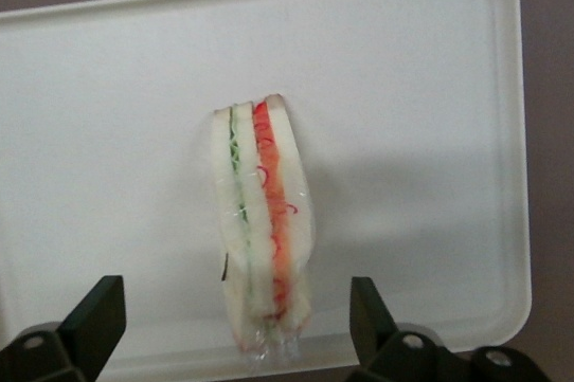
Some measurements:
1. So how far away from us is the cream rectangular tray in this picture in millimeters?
The depth at the cream rectangular tray is 273 millimeters.
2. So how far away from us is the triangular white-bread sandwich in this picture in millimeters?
The depth at the triangular white-bread sandwich is 216 millimeters.
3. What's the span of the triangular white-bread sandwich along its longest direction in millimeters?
The real-world length of the triangular white-bread sandwich comes to approximately 143 millimeters.
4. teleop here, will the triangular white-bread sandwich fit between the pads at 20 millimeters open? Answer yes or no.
no
